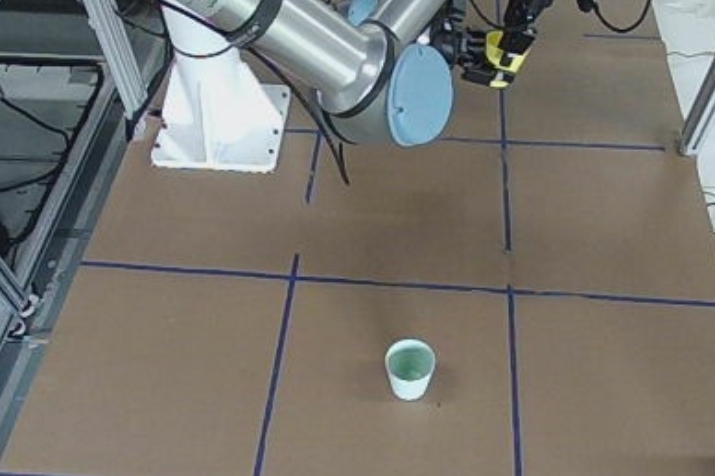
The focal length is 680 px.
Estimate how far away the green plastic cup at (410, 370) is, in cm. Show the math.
Endpoints: (410, 338), (410, 401)
True size ≈ 10.2 cm
Apparent size = 401 − 338 = 63 px
Distance = focal length × true size / apparent size = 680 × 10.2 / 63 = 110.1 cm
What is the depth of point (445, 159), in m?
1.432
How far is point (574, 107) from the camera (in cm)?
152.2
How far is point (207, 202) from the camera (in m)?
1.360
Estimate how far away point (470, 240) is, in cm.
130.5
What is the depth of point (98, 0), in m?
1.234
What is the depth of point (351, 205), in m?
1.355
